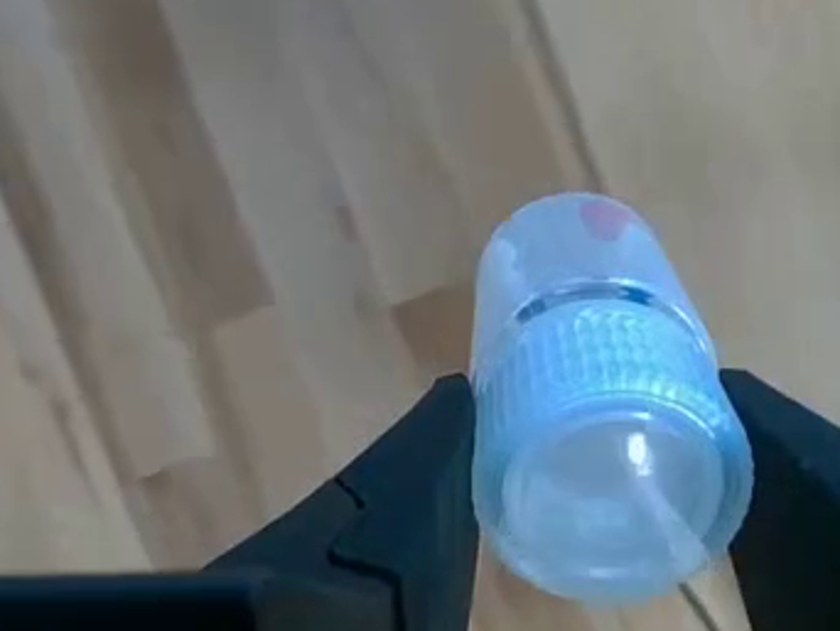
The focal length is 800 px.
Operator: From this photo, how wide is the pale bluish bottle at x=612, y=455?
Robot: about 0.028m
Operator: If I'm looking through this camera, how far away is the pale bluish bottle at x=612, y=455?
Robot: about 0.086m
